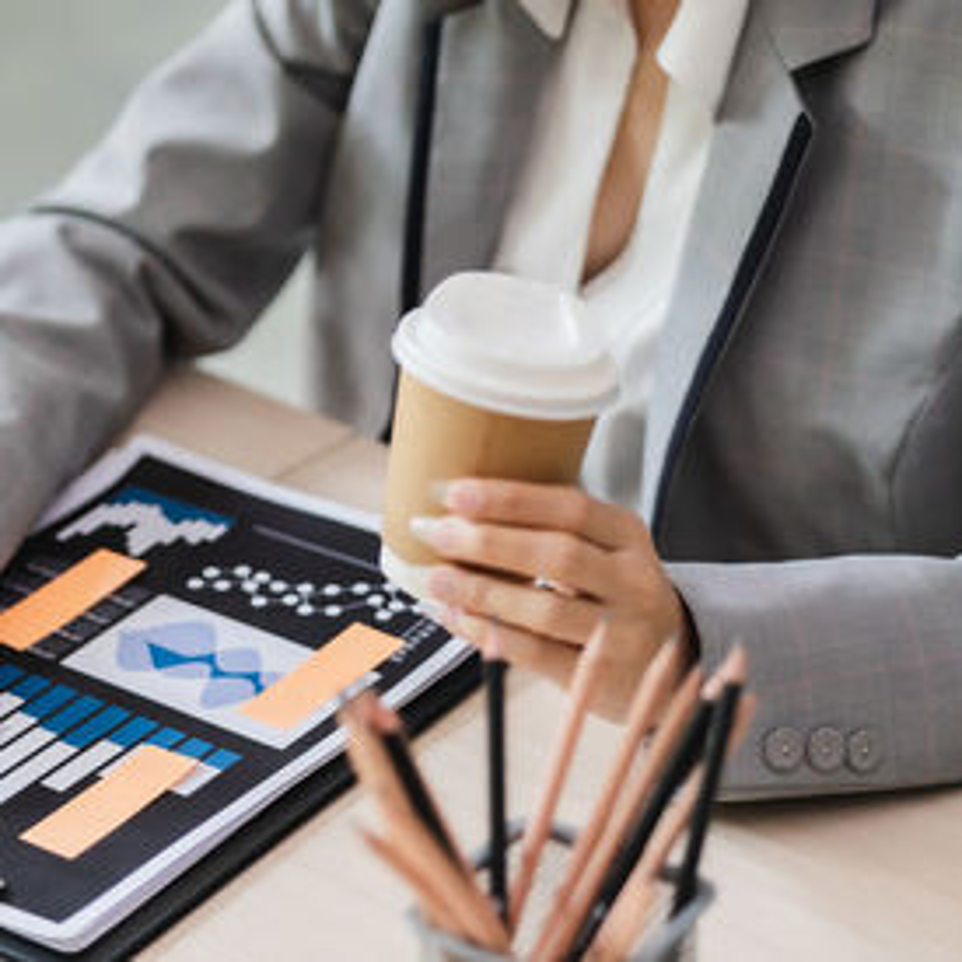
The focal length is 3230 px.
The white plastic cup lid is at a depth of 1.19 meters.
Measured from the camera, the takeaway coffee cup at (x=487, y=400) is 1.19 meters away.
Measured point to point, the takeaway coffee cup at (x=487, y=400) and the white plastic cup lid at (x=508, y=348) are 0.02 meters apart.
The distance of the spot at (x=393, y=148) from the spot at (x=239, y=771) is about 0.45 meters.
